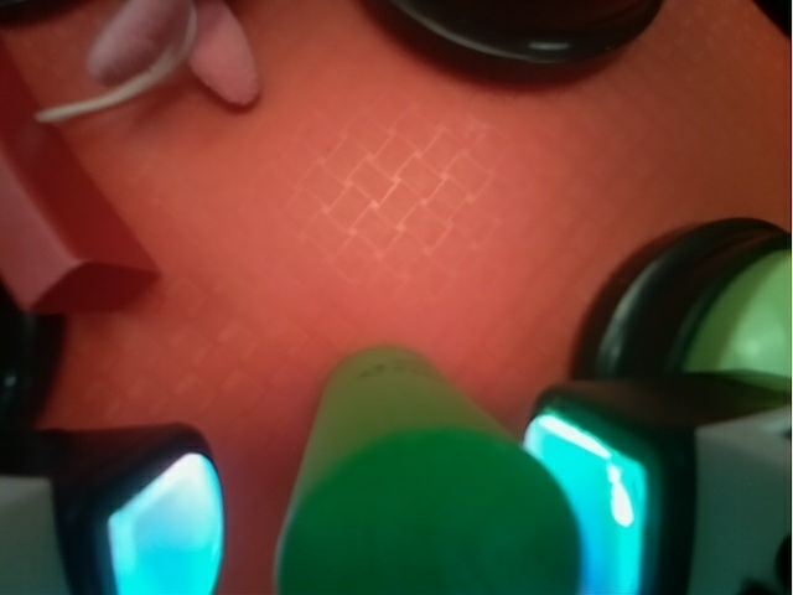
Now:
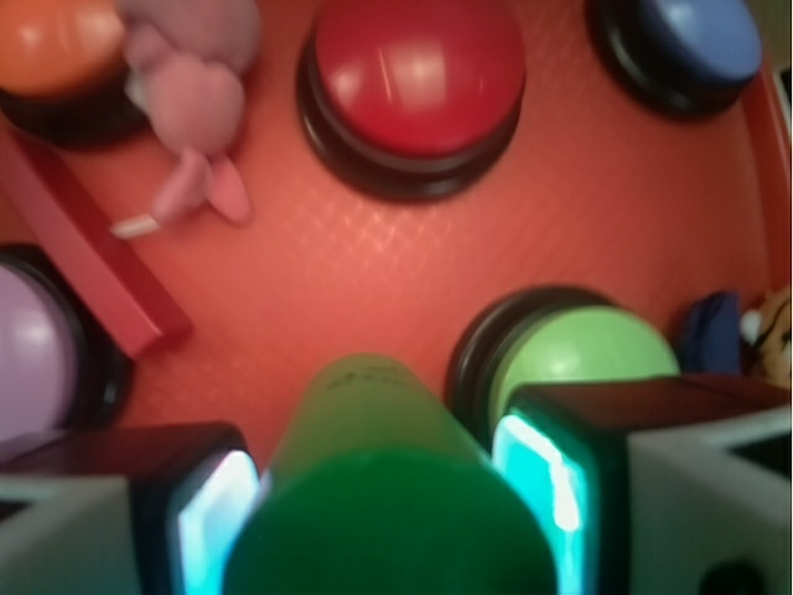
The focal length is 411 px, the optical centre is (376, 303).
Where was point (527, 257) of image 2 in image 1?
[689, 181]
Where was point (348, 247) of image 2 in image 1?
[415, 150]
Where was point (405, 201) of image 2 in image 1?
[506, 82]
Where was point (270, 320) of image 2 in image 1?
[284, 265]
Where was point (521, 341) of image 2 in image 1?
[738, 298]
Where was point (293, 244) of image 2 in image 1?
[324, 143]
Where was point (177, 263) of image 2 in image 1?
[137, 170]
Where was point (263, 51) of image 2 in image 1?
out of view
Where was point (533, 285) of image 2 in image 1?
[698, 225]
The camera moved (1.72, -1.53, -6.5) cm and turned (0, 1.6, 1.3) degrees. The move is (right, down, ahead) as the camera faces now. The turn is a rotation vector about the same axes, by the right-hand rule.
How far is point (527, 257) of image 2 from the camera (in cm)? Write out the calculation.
Same point in image 1: (689, 181)
Lens distortion: too large to triangulate
Depth ≈ 17.1 cm
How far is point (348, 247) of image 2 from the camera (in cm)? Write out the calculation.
Same point in image 1: (415, 150)
Lens distortion: small
Corrected for the turn = (415, 150) rotated by (0, -1.6, -1.3) degrees = (400, 150)
Disparity in y = 150 − 247 = -97 px
Pixels from centre = 150 − 303 = -153 px
Depth = (focal length × move down − pixels from centre × move ahead) / disparity = (411 × (-1.53) − (-153) × (-6.5)) / (-97) = (-628.83 − 994.5) / (-97) = -1623.33 / (-97) = 16.7 cm
